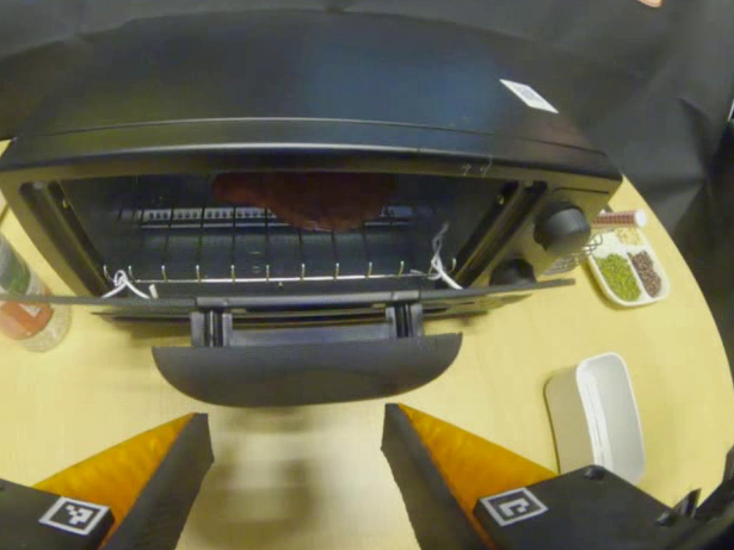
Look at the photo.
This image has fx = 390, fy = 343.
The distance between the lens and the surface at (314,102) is 15.6 centimeters.
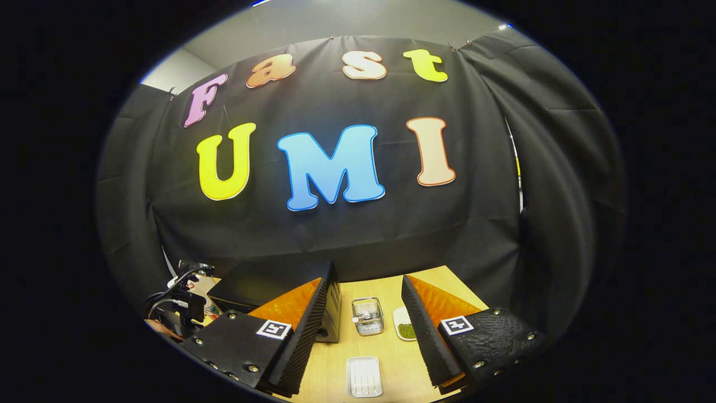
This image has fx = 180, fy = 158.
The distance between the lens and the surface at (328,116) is 56.1 centimeters.
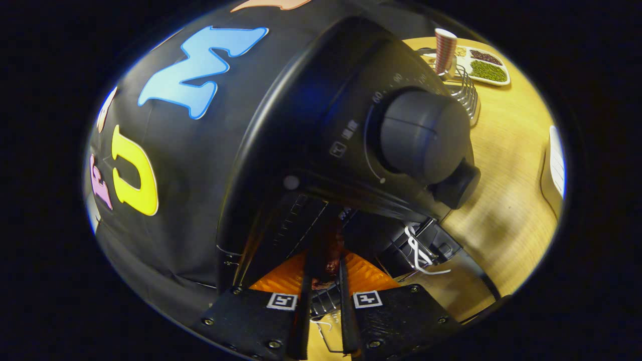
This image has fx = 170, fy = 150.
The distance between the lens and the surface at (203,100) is 25.2 centimeters.
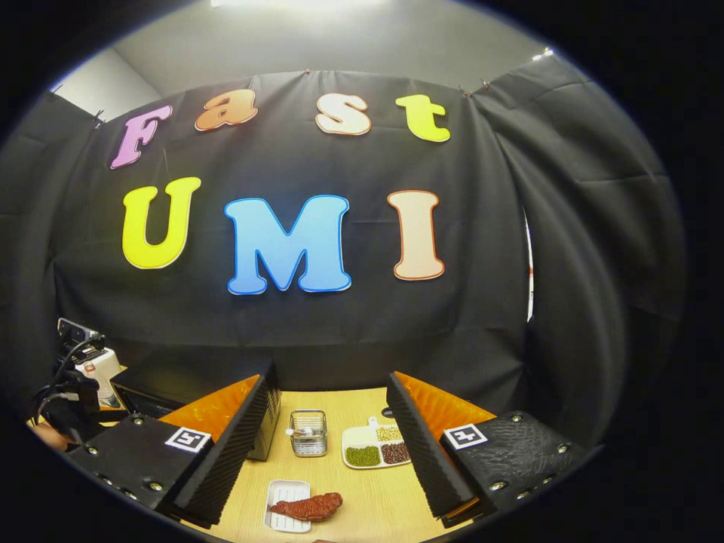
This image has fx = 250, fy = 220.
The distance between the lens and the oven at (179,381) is 53.8 centimeters.
